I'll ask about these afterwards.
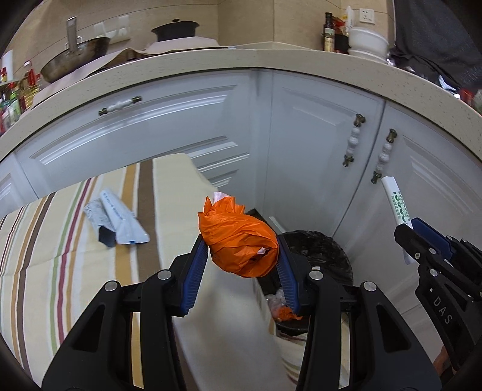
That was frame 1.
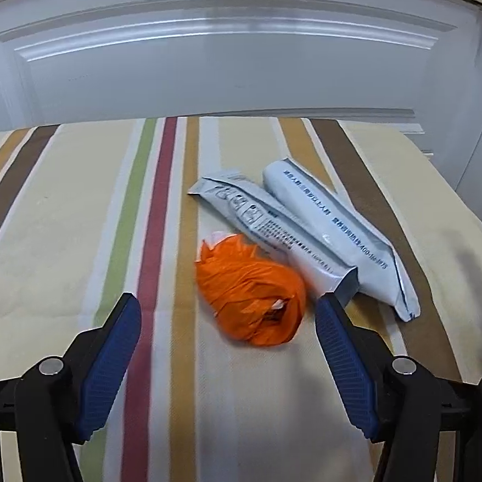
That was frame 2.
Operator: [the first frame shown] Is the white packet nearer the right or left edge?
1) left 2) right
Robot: 1) left
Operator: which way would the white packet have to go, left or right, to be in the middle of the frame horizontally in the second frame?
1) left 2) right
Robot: 1) left
